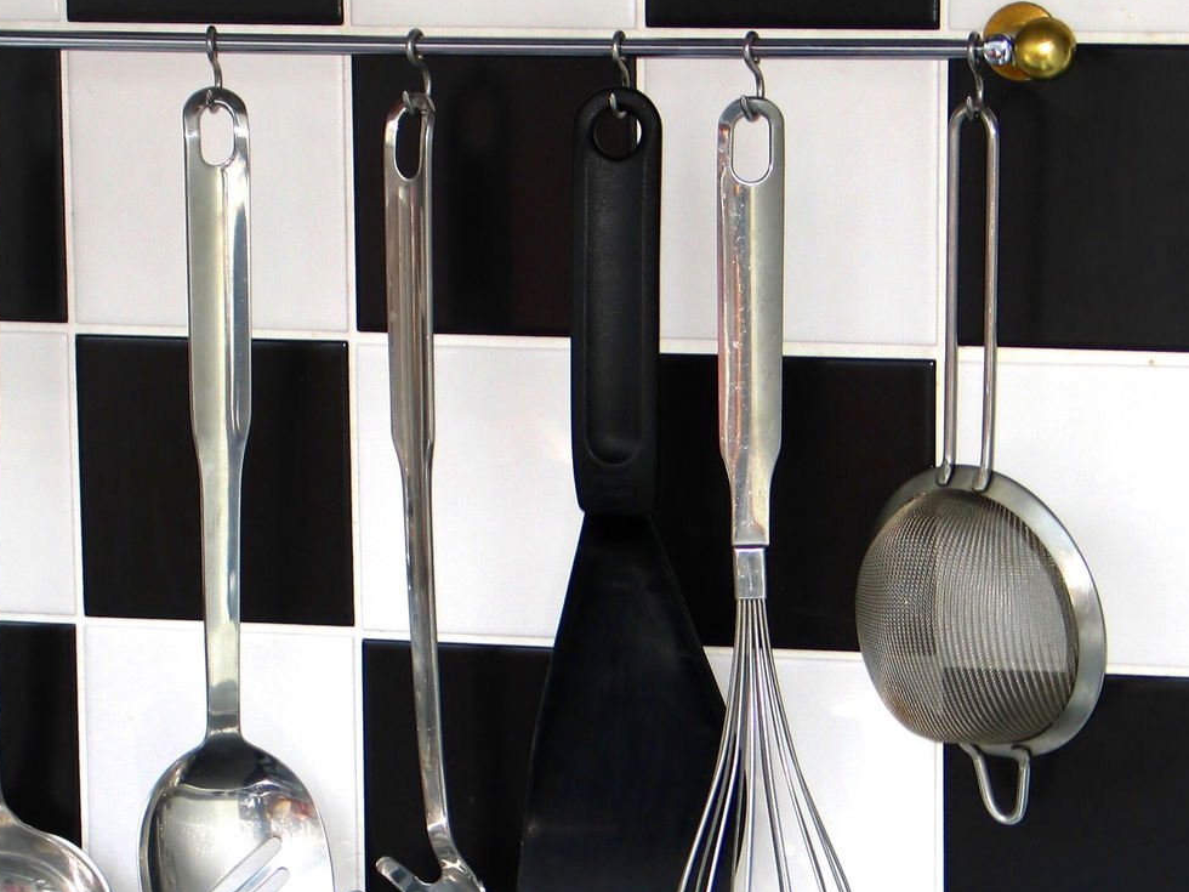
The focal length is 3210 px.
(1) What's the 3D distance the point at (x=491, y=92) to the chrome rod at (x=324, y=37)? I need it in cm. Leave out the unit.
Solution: 6.0
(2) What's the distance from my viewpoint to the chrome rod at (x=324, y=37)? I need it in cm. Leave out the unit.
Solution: 109.6
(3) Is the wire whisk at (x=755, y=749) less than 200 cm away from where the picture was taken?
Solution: yes
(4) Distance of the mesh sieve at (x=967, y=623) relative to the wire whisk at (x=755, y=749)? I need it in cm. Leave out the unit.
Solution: 9.1
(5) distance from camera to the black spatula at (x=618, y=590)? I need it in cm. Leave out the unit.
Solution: 108.8
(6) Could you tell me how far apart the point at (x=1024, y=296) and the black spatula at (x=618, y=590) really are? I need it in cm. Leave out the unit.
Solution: 16.8
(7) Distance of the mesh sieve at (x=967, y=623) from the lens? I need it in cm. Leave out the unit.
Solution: 105.4
